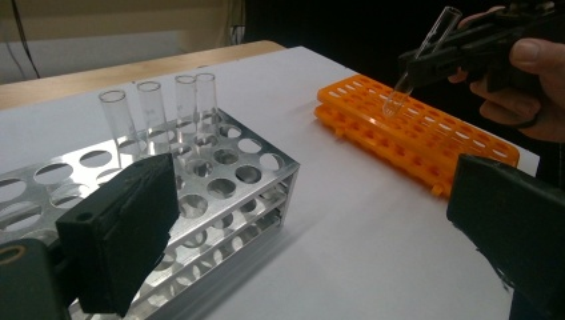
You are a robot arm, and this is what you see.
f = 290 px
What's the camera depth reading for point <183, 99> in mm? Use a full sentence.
Looking through the camera, point <183, 99> is about 216 mm away.
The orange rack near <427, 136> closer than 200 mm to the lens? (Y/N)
N
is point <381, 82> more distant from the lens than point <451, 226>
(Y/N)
Y
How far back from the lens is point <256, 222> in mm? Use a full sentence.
Point <256, 222> appears at a camera distance of 236 mm.
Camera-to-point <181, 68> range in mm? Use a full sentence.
The camera sees point <181, 68> at a depth of 520 mm.
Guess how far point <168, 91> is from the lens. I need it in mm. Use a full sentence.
The range from the camera to point <168, 91> is 413 mm.
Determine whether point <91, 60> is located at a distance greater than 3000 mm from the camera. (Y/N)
N
